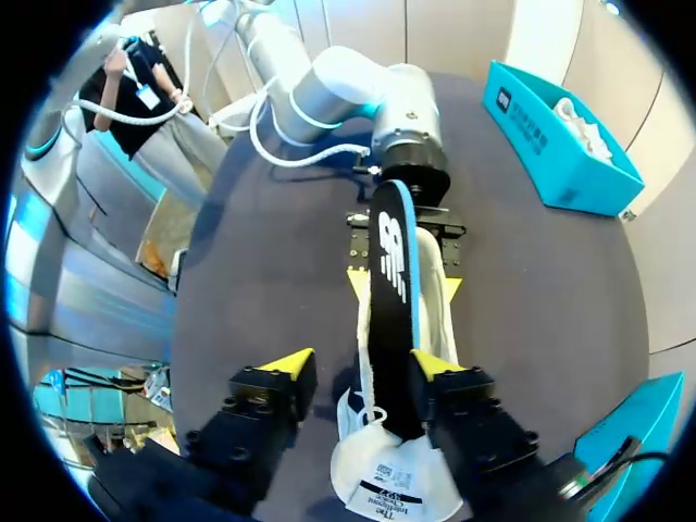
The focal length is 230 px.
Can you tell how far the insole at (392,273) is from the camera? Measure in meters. 0.156 meters
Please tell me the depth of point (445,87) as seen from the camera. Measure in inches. 18.6 inches
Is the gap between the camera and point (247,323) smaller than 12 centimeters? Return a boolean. False
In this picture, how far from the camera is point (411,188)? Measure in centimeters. 20.1 centimeters
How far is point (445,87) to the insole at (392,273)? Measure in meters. 0.644 meters
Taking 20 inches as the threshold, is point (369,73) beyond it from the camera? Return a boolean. False
